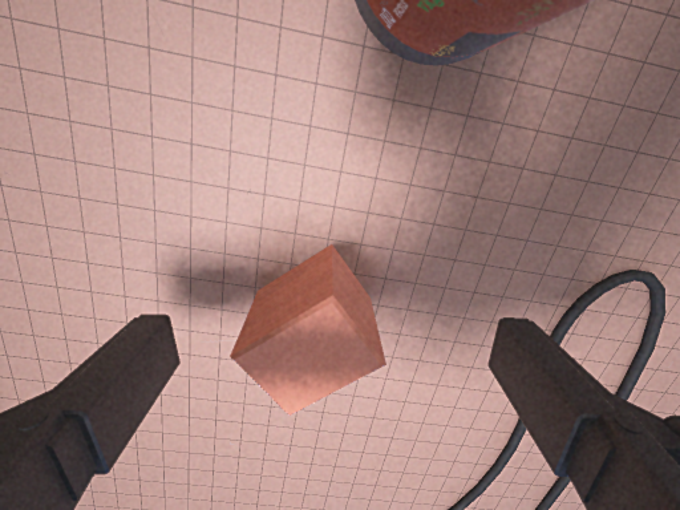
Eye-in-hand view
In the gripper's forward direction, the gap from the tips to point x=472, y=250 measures 0.037m.
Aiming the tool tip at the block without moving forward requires 0.007m to the left and 0.010m up.
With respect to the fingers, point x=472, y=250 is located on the right.
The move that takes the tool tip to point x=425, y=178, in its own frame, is 0.034m to the right, 0.047m up and 0.036m forward.
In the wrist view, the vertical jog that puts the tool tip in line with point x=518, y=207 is 0.036m up.
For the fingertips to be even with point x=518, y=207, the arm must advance 0.037m.
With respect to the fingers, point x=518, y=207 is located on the right.
